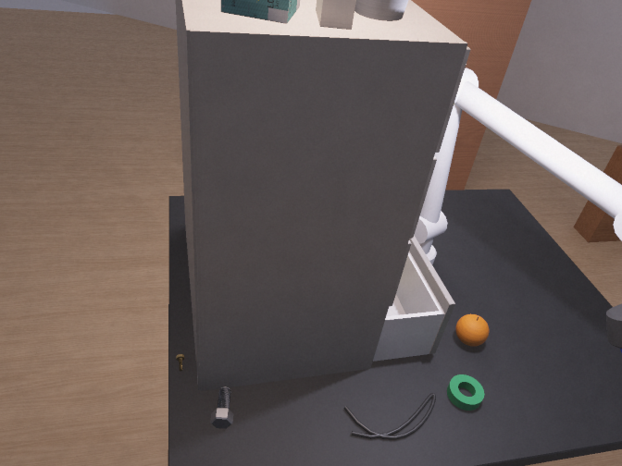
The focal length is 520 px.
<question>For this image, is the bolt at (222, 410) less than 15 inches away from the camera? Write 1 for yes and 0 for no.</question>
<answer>0</answer>
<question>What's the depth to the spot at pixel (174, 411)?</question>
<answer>about 33.8 inches</answer>
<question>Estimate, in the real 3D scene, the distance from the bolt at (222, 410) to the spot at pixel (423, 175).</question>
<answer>about 19.2 inches</answer>
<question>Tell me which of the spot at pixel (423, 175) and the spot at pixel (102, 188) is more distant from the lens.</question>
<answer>the spot at pixel (102, 188)</answer>
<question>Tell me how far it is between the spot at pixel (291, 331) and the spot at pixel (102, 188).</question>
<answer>about 81.1 inches</answer>
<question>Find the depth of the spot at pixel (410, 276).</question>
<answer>about 41.3 inches</answer>
